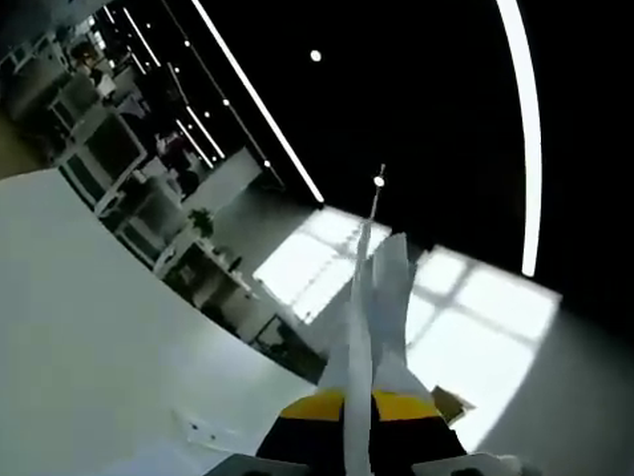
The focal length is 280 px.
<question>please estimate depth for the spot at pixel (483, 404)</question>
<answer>1.76 meters</answer>
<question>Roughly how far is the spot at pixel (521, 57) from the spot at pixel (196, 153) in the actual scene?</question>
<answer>6.04 meters</answer>
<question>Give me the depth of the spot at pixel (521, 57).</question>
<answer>0.94 meters</answer>
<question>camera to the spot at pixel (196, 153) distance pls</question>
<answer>5.61 meters</answer>
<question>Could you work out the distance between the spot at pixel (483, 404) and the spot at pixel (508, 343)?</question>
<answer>0.64 meters</answer>
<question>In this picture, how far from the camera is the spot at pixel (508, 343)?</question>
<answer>2.02 meters</answer>
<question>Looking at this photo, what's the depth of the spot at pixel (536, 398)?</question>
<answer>1.52 meters</answer>
